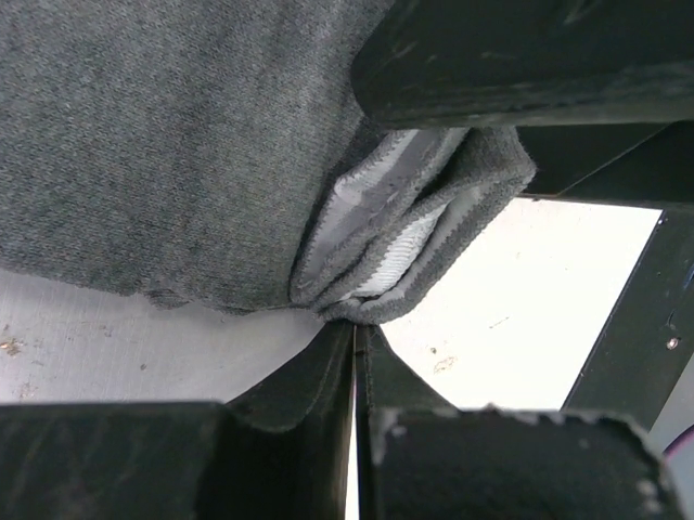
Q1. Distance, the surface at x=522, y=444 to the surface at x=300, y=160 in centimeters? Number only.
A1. 9

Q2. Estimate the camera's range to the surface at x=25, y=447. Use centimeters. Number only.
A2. 3

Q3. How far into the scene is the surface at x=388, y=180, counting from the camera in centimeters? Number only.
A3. 11

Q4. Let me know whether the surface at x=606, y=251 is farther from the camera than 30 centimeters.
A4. nope

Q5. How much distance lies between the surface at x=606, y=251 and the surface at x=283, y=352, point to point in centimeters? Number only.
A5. 16

